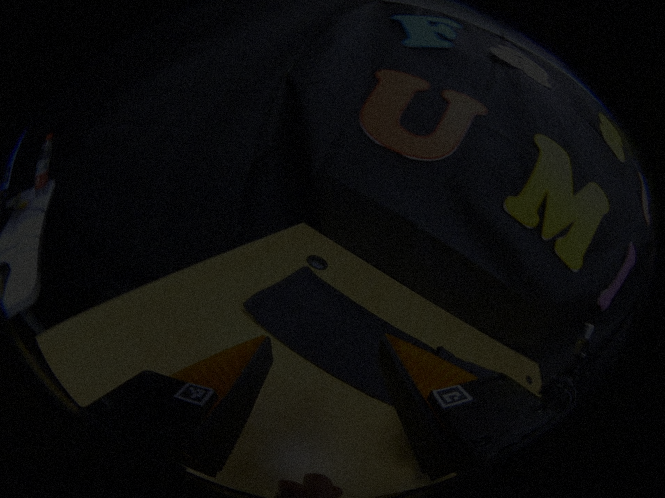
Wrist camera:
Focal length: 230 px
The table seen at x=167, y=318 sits 0.250 meters from the camera.
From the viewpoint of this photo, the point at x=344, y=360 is 0.325 meters away.
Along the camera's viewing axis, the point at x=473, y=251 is 0.482 meters out.
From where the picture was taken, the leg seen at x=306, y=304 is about 0.385 meters away.
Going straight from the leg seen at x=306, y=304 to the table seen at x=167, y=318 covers 0.242 meters.
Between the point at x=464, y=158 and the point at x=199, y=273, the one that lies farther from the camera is the point at x=464, y=158.
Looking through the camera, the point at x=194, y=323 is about 0.268 meters away.
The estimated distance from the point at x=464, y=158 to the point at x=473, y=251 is 0.263 meters.
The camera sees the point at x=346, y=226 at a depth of 0.609 meters.
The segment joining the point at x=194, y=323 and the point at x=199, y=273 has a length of 0.110 meters.
